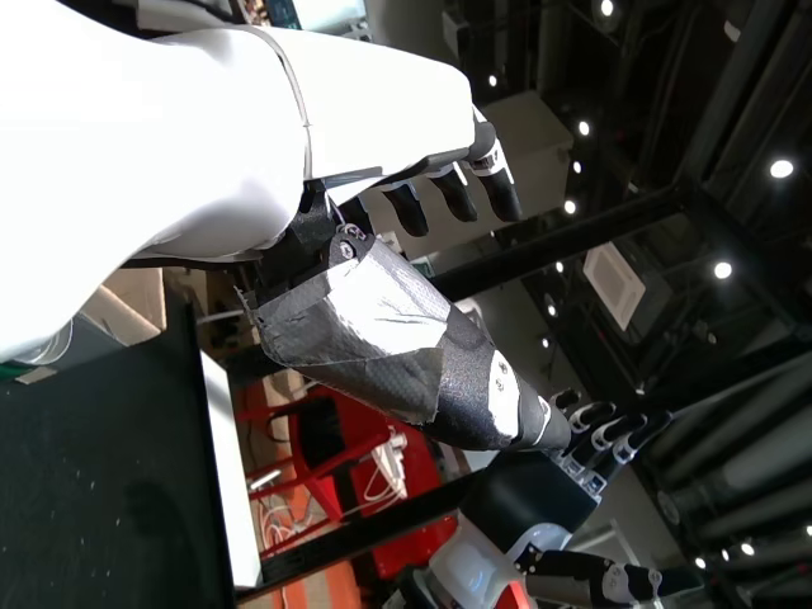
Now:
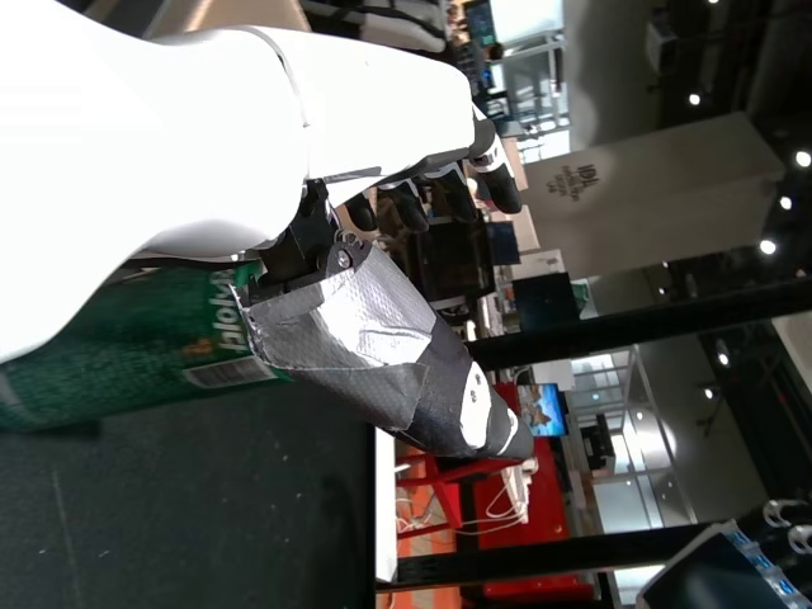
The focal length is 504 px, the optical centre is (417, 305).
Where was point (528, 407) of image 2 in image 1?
hidden
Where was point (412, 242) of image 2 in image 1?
hidden
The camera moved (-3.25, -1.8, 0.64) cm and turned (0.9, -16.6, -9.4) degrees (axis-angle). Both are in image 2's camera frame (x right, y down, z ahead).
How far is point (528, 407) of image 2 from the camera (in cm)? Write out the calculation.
In image 1: hidden, so can't triangulate
Depth ≈ 261.1 cm
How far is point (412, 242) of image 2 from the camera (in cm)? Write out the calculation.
In image 1: hidden, so can't triangulate
Depth ≈ 255.5 cm
